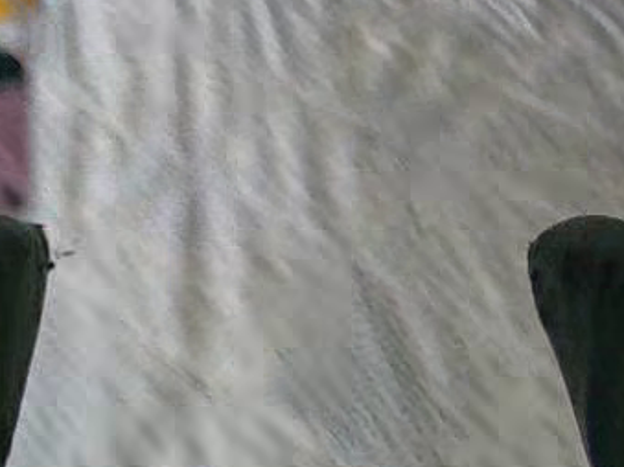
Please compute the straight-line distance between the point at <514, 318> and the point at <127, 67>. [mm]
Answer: About 271 mm.
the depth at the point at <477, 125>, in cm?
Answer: Somewhere near 48.4 cm.
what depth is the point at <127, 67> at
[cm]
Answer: 46.2 cm from the camera.
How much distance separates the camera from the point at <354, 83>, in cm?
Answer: That's 49.2 cm.
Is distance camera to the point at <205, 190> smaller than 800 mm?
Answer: Yes
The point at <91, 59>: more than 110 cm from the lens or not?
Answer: No
